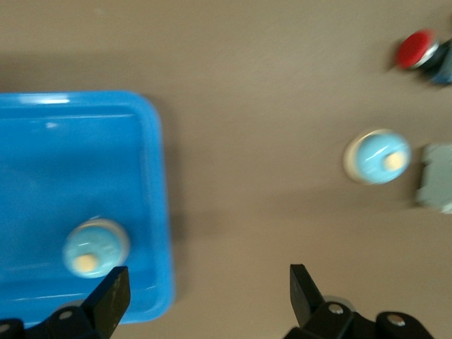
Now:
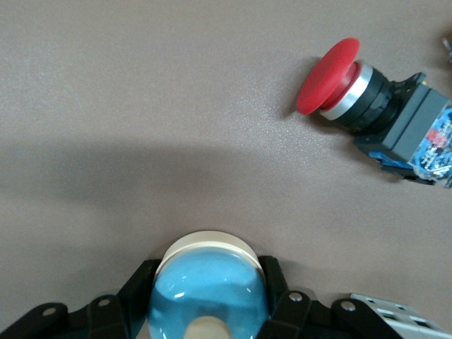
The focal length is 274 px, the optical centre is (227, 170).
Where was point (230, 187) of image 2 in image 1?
[369, 108]
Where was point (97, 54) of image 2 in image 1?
[305, 60]
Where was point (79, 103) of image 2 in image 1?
[300, 85]
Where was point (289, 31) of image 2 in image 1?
[387, 30]
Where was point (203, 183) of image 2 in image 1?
[357, 109]
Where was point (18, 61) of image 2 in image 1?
[271, 71]
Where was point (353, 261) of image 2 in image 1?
[425, 130]
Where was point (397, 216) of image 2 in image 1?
[442, 104]
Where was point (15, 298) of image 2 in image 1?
[283, 180]
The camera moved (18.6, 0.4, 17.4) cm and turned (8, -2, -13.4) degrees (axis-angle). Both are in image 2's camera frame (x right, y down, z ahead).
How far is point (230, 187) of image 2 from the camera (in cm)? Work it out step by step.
In image 1: (369, 108)
Lens distortion: small
Corrected for the turn = (369, 108) rotated by (-8, 2, 13.4) degrees = (386, 182)
Parallax in x = 386 - 230 = 156 px
Pixels from centre = 386 - 227 = 159 px
Depth = (focal length * move right - pixels from centre * move ahead) / parallax = (274 * 18.6 - 159 * 17.4) / 156 = (5096.4 - 2766.6) / 156 = 2329.8 / 156 = 14.9 cm
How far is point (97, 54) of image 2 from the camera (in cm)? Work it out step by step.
In image 1: (305, 60)
Lens distortion: small
Corrected for the turn = (305, 60) rotated by (-8, 2, 13.4) degrees = (331, 122)
Parallax in x = 331 - 97 = 234 px
Pixels from centre = 331 - 227 = 104 px
Depth = (focal length * move right - pixels from centre * move ahead) / parallax = (274 * 18.6 - 104 * 17.4) / 234 = (5096.4 - 1809.6) / 234 = 3286.8 / 234 = 14.0 cm
